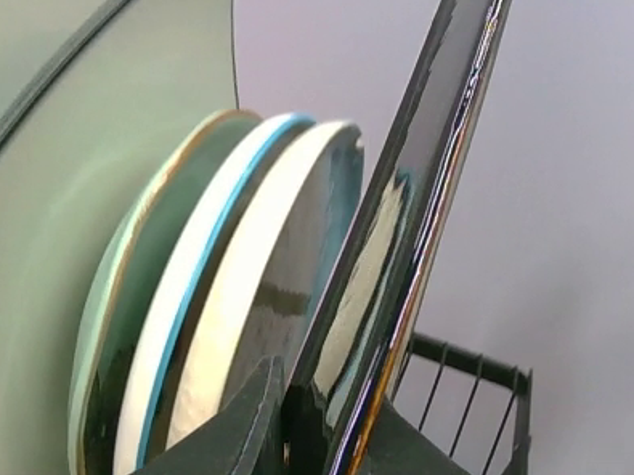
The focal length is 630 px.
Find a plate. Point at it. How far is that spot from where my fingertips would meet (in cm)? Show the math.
Where the fingertips would meet: pixel (319, 375), depth ~ 14.9 cm
Plate: pixel (178, 297), depth ~ 19.3 cm
Ahead = object depth - fingertip depth = 19.3 - 14.9 = 4.4 cm
Right of the fingertips ~ -4.5 cm
Down from the fingertips ~ -1.8 cm
Total distance = sqrt(ahead**2 + right**2 + down**2) = sqrt(4.4**2 + (-4.5)**2 + (-1.8)**2) = 6.5 cm
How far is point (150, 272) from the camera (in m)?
0.203
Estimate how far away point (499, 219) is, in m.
0.478
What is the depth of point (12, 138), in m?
0.174
